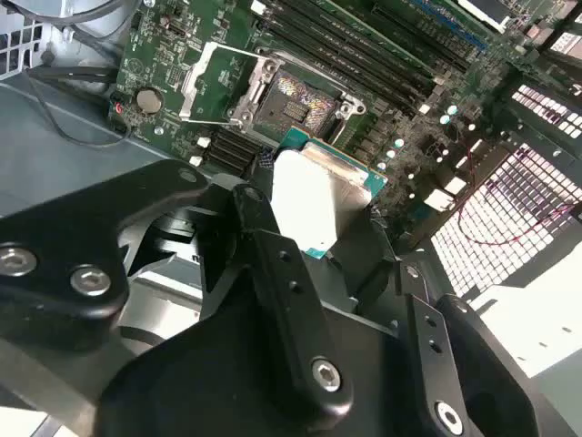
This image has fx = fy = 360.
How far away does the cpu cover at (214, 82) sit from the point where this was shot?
296 mm

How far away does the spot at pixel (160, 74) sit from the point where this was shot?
293 mm

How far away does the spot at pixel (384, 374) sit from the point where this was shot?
76 mm

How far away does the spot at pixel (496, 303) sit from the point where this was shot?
245 mm

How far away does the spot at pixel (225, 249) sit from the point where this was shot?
105 mm

